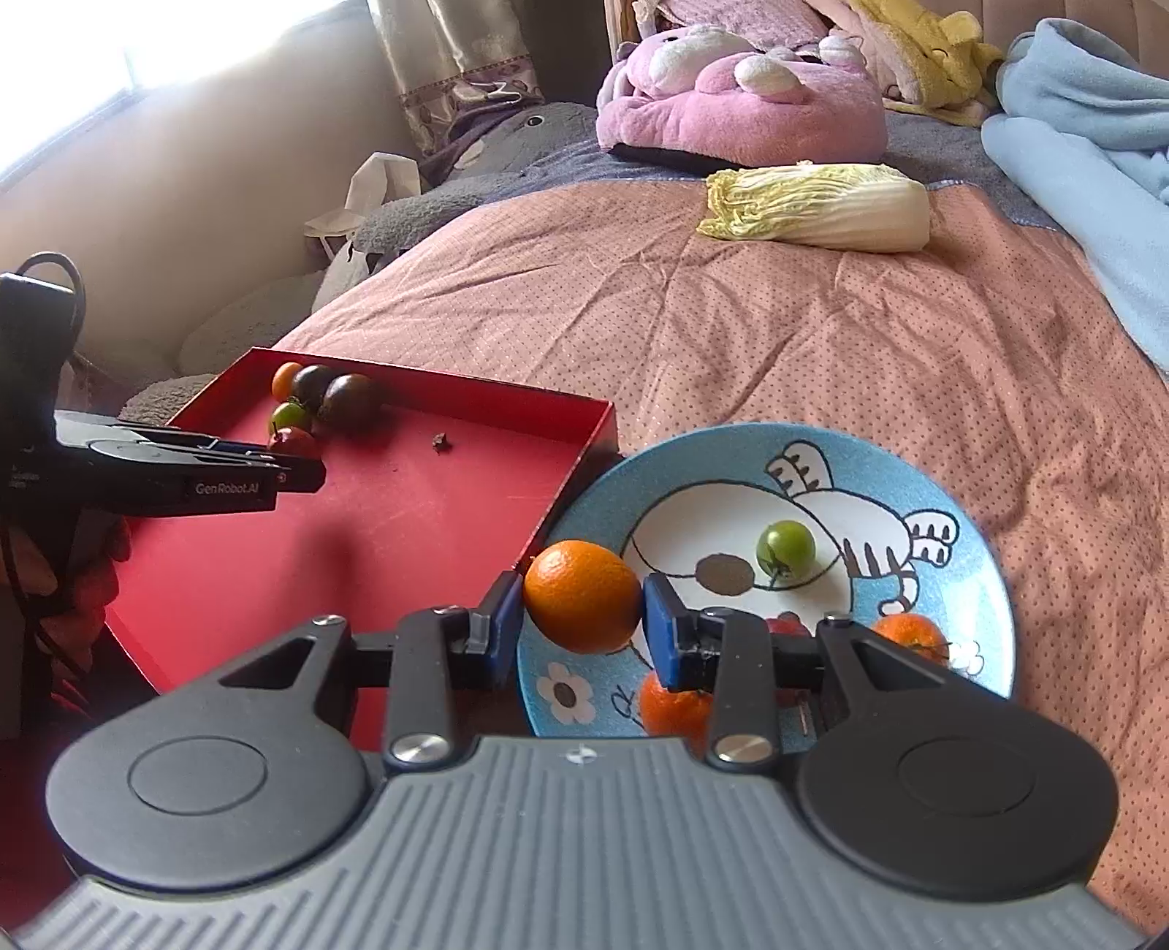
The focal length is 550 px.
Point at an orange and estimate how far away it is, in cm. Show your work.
Pixel: (582, 595)
Edges: (582, 541), (582, 652)
Span in the image = 652 − 541 = 111 px
Actual span ≈ 2.8 cm
Depth = focal length × actual span / span in the image = 550 × 2.8 / 111 = 13.9 cm
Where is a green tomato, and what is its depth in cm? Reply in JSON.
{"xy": [785, 552], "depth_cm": 21.3}
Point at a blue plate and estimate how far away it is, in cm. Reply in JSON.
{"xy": [684, 509], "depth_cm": 25.6}
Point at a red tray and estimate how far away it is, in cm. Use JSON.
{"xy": [403, 529], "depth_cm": 27.6}
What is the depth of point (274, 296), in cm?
103.0
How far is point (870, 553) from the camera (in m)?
0.23
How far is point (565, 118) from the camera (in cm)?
120.3
